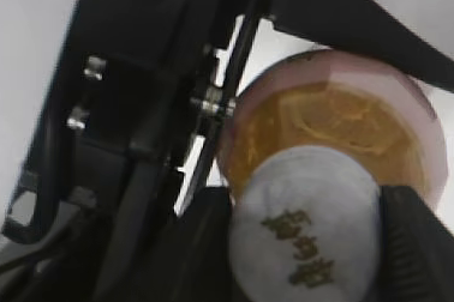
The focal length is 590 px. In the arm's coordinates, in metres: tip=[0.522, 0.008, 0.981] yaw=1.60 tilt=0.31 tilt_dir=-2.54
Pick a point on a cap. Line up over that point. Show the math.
Cap: pixel (305, 231)
Spot straight below the gripper: (308, 229)
Gap right in the picture ~ 0.002 m
Gap up in the picture ~ 0.005 m
Picture right, in the arm's axes = (cos(yaw), sin(yaw)) = (cos(1.60), sin(1.60)) = (-0.029, 1.000)
Picture up, in the arm's axes = (-sin(yaw), cos(yaw)) = (-1.000, -0.029)
Move = gap right * picture right + gap up * picture up = 0.002 * (-0.029, 1.000) + 0.005 * (-1.000, -0.029) = (-0.005, 0.002) m
Target = tip + move = (0.522, 0.008) + (-0.005, 0.002) = (0.517, 0.010) m
Length of the move = sqrt((-0.005)**2 + 0.002**2) = 0.005 m
Lined up to begin with (within 0.02 m)? 0.005 < 0.02, so yes
